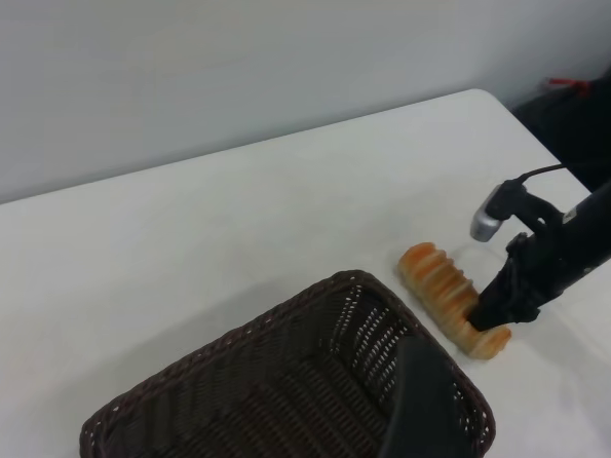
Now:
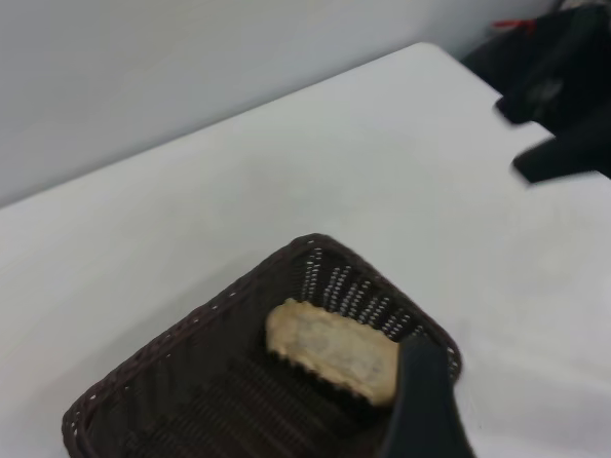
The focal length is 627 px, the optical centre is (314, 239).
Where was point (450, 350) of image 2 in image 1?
[483, 415]
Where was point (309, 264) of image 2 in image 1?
[347, 300]
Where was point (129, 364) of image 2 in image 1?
[157, 379]
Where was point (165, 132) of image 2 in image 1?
[215, 142]
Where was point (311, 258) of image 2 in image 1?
[350, 294]
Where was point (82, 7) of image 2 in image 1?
[161, 9]
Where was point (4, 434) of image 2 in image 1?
[14, 430]
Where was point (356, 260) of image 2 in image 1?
[397, 304]
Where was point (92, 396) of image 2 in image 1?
[115, 408]
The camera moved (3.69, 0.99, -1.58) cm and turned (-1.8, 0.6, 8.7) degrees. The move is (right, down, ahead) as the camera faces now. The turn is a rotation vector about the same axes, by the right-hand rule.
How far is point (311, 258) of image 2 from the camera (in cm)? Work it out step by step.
Same point in image 1: (350, 294)
Lens distortion: small
With the camera's turn undone = (350, 294) rotated by (1.8, -0.6, -8.7) degrees = (350, 269)
Disparity in x = 350 - 311 = 39 px
Pixels from centre = 350 - 314 = 36 px
Depth = (focal length · move right - pixels from centre · move ahead) / disparity = (627 · 3.69 - 36 · (-1.58)) / 39 = (2313.63 - (-56.88)) / 39 = 2370.51 / 39 = 60.8 cm
